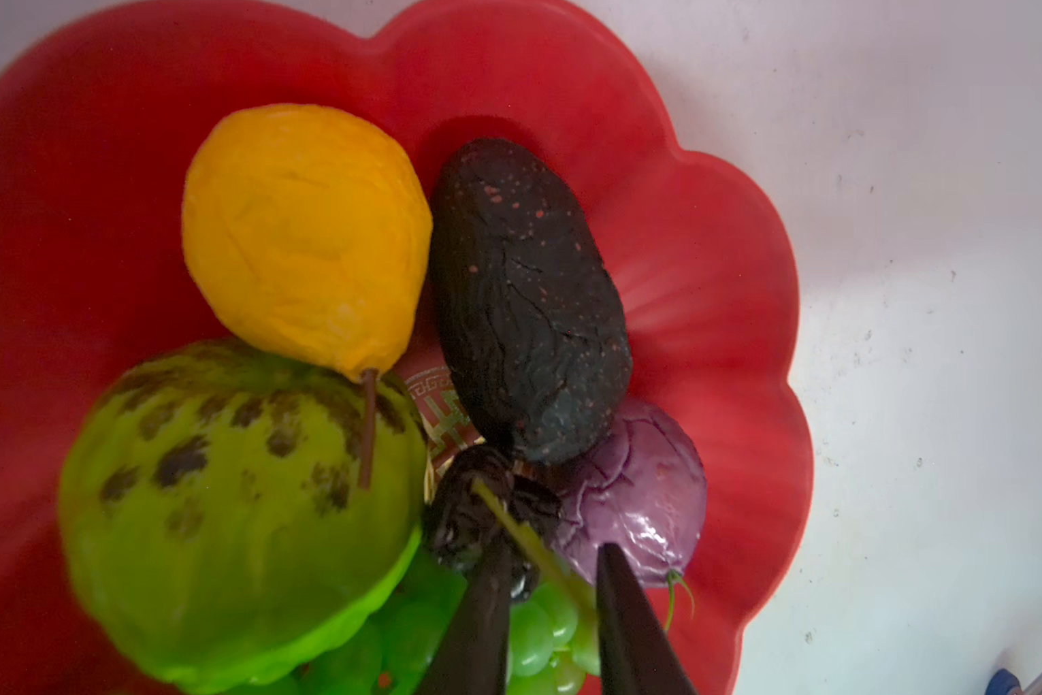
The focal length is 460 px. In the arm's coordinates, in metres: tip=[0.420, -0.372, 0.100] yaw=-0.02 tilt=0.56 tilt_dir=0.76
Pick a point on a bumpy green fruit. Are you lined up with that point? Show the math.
Bumpy green fruit: at (233, 551)
Going straight down, the gripper lands at: (456, 442)
Gap right in the image ≈ -0.056 m
Gap up in the image ≈ 0.013 m (measured in the arm's xy plane; from this camera angle, the point appears below the landing spot)
Image right, in the arm's axes = (cos(yaw), sin(yaw)) = (cos(-0.02), sin(-0.02)) = (1.000, -0.020)
Image up, in the arm's axes = (-sin(yaw), cos(yaw)) = (0.020, 1.000)
Move = gap right × image right + gap up × image up = -0.056 × (1.000, -0.020) + 0.013 × (0.020, 1.000) = (-0.056, 0.014) m
New position = tip + move = (0.420, -0.372) + (-0.056, 0.014) = (0.364, -0.358) m
Distance to move = √((-0.056)² + 0.014²) = 0.058 m
Lined up (within 0.02 m)? 0.058 ≥ 0.02, so no
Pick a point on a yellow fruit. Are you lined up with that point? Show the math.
Yellow fruit: at (305, 213)
Going straight down, the gripper lands at: (456, 442)
Gap right in the image ≈ -0.042 m
Gap up in the image ≈ 0.070 m
Image right, in the arm's axes = (cos(yaw), sin(yaw)) = (cos(-0.02), sin(-0.02)) = (1.000, -0.020)
Image up, in the arm's axes = (-sin(yaw), cos(yaw)) = (0.020, 1.000)
Move = gap right × image right + gap up × image up = -0.042 × (1.000, -0.020) + 0.070 × (0.020, 1.000) = (-0.041, 0.071) m
New position = tip + move = (0.420, -0.372) + (-0.041, 0.071) = (0.379, -0.301) m
Distance to move = √((-0.041)² + 0.071²) = 0.082 m
Lined up (within 0.02 m)? 0.082 ≥ 0.02, so no
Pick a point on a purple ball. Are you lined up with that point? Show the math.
Purple ball: at (632, 491)
Going straight down, the gripper lands at: (456, 442)
Gap right in the image ≈ 0.042 m
Gap up in the image ≈ -0.004 m
Image right, in the arm's axes = (cos(yaw), sin(yaw)) = (cos(-0.02), sin(-0.02)) = (1.000, -0.020)
Image up, in the arm's axes = (-sin(yaw), cos(yaw)) = (0.020, 1.000)
Move = gap right × image right + gap up × image up = 0.042 × (1.000, -0.020) + (-0.004) × (0.020, 1.000) = (0.042, -0.005) m
New position = tip + move = (0.420, -0.372) + (0.042, -0.005) = (0.462, -0.377) m
Distance to move = √(0.042² + (-0.005)²) = 0.042 m
Lined up (within 0.02 m)? 0.042 ≥ 0.02, so no
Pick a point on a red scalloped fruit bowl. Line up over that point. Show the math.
Red scalloped fruit bowl: at (69, 295)
Going straight down, the gripper lands at: (456, 442)
Gap right in the image ≈ -0.091 m
Gap up in the image ≈ 0.054 m
Image right, in the arm's axes = (cos(yaw), sin(yaw)) = (cos(-0.02), sin(-0.02)) = (1.000, -0.020)
Image up, in the arm's axes = (-sin(yaw), cos(yaw)) = (0.020, 1.000)
Move = gap right × image right + gap up × image up = -0.091 × (1.000, -0.020) + 0.054 × (0.020, 1.000) = (-0.090, 0.056) m
New position = tip + move = (0.420, -0.372) + (-0.090, 0.056) = (0.330, -0.316) m
Distance to move = √((-0.090)² + 0.056²) = 0.106 m
Lined up to begin with (within 0.02 m)? 0.106 ≥ 0.02, so no
